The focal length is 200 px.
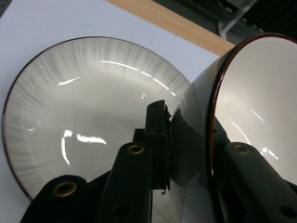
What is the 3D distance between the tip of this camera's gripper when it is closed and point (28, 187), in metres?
0.100

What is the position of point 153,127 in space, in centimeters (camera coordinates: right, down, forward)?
(0.2, 0.7, 8.4)

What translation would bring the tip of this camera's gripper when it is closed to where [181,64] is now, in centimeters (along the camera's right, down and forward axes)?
(3.3, -7.0, 17.8)

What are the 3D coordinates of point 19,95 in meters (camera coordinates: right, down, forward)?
(-0.092, -0.012, 0.147)

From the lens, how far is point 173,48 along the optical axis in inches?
11.66

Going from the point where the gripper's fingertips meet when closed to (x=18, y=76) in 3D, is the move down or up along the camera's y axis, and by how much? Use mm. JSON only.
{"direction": "up", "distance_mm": 27}

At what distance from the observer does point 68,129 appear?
17.2cm

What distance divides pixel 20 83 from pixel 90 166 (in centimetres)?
8.1

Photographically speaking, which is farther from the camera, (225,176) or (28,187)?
(28,187)

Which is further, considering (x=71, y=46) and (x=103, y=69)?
(x=103, y=69)

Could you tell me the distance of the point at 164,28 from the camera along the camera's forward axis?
0.348m

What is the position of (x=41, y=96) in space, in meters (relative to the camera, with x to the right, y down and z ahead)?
(-0.086, -0.012, 0.165)

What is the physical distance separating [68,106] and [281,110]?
0.562ft

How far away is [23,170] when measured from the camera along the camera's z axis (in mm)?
131

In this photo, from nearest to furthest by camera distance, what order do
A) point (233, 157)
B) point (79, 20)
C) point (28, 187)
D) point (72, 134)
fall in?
point (233, 157)
point (28, 187)
point (72, 134)
point (79, 20)

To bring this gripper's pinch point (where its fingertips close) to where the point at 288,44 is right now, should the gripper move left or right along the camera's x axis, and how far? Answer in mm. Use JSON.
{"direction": "right", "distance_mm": 57}

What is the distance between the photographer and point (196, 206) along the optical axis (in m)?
0.069

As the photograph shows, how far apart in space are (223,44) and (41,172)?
0.405 meters

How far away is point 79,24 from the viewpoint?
23.7cm

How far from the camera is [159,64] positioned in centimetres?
22.7

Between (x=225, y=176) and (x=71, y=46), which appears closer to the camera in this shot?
(x=225, y=176)

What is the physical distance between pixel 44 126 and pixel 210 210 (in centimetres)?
14.3

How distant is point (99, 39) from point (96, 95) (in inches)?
2.15

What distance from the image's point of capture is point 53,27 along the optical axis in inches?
8.60

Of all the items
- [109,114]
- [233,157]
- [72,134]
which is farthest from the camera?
[109,114]

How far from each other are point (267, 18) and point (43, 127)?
2469 mm

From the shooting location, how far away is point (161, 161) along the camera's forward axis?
7.6cm
